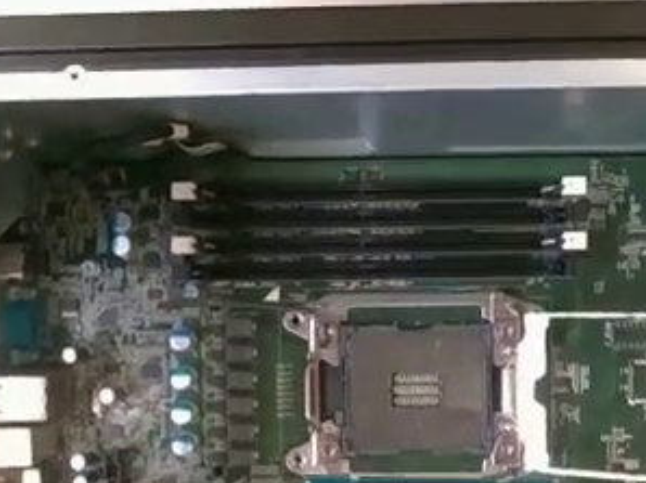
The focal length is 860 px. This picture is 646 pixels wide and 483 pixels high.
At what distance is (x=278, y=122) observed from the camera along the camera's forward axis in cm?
29.1

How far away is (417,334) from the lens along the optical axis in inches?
13.12

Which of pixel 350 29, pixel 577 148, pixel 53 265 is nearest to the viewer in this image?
pixel 350 29

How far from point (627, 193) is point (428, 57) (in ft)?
0.566

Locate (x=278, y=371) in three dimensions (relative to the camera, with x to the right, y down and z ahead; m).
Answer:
(-0.017, 0.052, 0.337)

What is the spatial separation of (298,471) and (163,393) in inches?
2.43

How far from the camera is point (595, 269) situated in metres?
0.333

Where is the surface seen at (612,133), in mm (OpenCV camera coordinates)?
(100, -37, 298)

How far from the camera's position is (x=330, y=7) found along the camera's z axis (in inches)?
7.56

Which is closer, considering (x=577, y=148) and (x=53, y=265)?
(x=577, y=148)

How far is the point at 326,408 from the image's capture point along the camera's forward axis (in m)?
0.334

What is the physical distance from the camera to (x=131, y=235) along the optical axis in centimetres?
34.4

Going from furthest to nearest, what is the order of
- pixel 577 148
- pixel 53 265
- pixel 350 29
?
pixel 53 265 > pixel 577 148 > pixel 350 29

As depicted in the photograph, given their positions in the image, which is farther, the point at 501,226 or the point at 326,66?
the point at 501,226

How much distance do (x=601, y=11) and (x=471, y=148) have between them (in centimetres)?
13.7

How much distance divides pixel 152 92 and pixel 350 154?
0.150 metres

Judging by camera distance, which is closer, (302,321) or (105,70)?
(105,70)

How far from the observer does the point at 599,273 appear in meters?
0.332

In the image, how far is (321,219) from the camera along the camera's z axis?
337mm

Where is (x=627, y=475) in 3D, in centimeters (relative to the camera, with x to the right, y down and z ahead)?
(12.0, 9.2, 32.6)

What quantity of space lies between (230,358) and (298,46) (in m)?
0.170

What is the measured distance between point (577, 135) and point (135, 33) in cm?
16.9

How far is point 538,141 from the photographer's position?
31.7 centimetres
